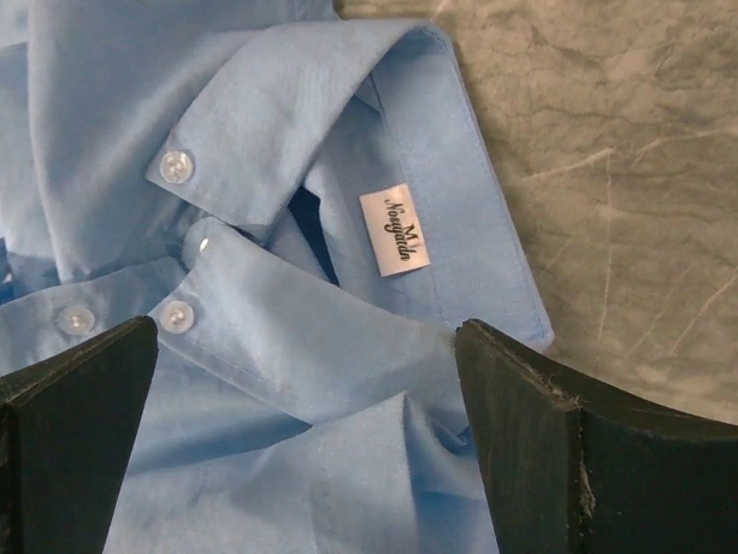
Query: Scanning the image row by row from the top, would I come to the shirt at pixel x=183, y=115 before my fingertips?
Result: yes
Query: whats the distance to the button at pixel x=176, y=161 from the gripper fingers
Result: 0.080 m
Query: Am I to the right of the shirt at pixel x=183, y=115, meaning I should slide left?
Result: yes
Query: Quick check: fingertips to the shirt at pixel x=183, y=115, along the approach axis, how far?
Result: 0.078 m
